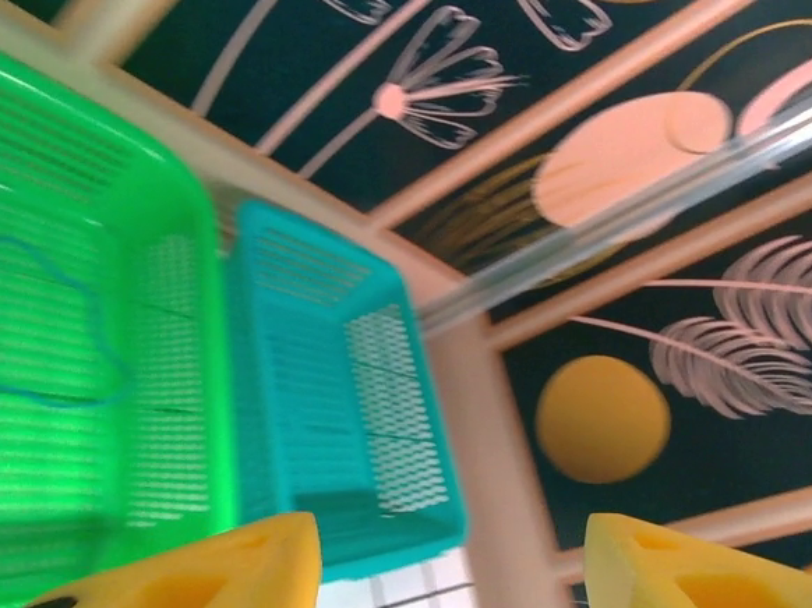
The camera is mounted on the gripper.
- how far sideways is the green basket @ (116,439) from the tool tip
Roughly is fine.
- Left 26 cm.
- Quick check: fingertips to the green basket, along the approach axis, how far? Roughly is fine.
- 27 cm.
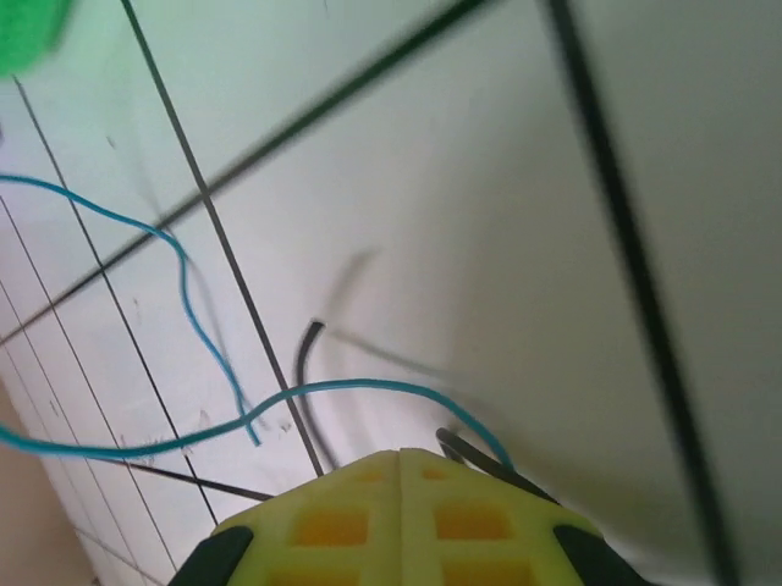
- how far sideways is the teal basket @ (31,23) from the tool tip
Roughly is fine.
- Left 11 cm.
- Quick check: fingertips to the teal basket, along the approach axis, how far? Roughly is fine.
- 10 cm.
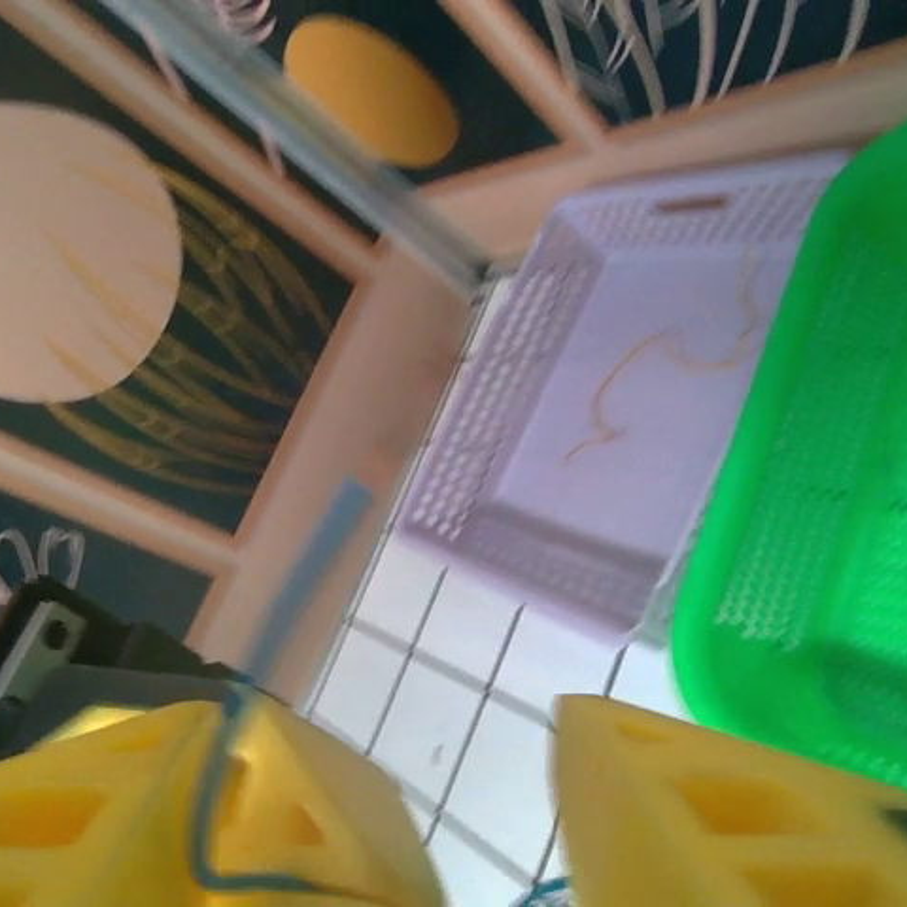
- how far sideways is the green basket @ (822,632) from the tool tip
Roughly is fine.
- Right 25 cm.
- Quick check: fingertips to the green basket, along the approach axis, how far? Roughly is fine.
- 27 cm.
